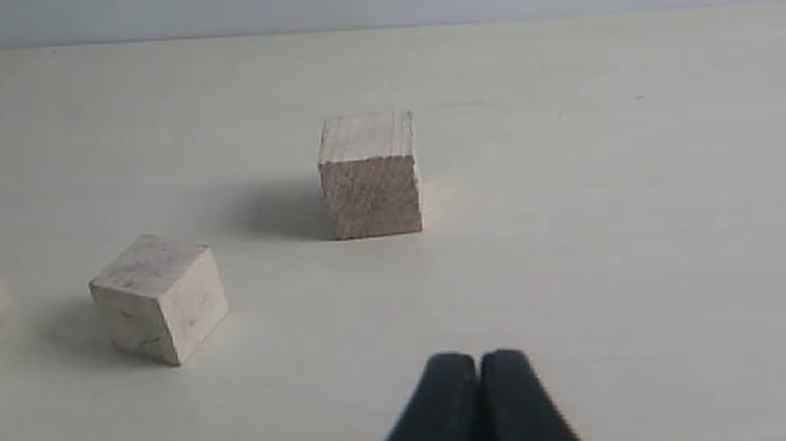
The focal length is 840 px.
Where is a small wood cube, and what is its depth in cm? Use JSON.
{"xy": [159, 298], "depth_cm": 36.3}
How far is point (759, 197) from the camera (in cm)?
45.6
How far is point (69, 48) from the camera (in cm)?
71.7
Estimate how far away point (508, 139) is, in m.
0.529
